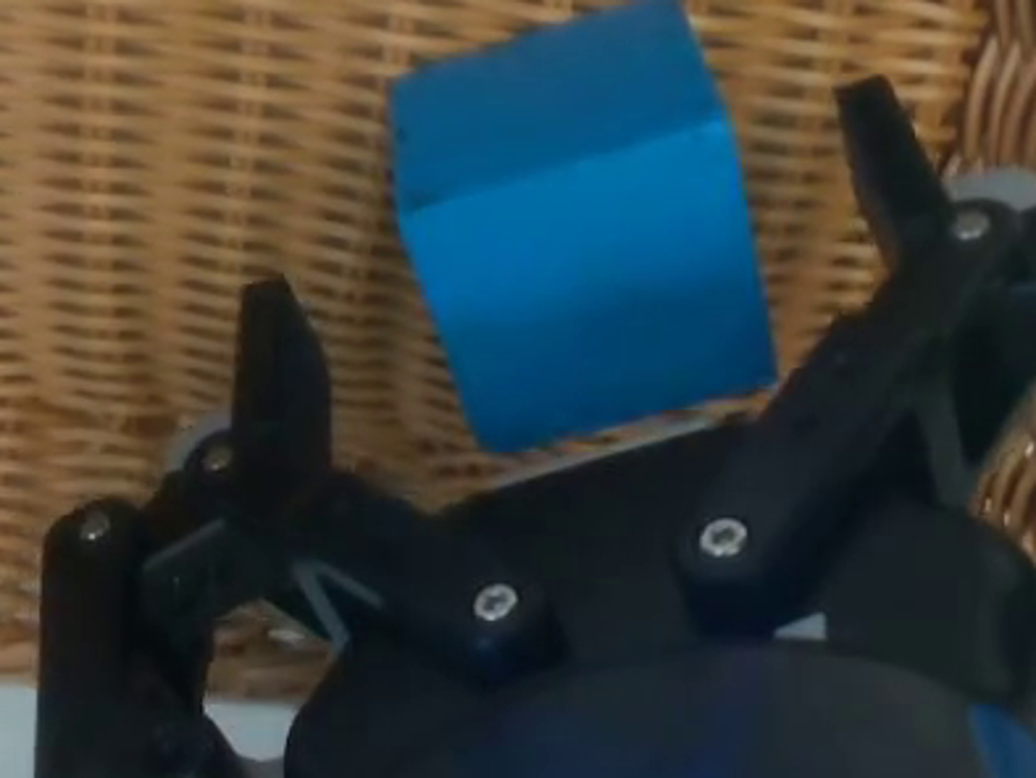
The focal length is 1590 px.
the blue cube width (real) = 49 mm
